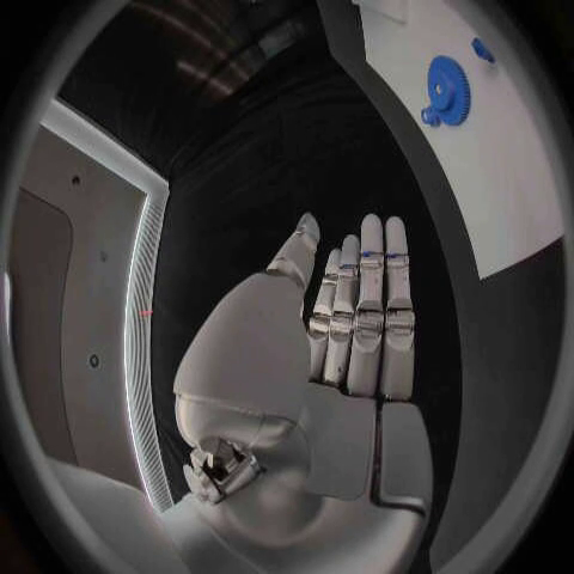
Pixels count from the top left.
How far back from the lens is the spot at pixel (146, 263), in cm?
122 centimetres
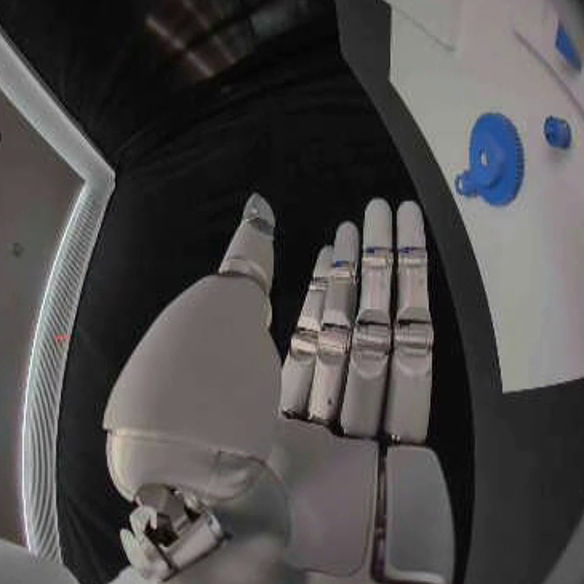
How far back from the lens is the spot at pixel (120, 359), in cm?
84 centimetres
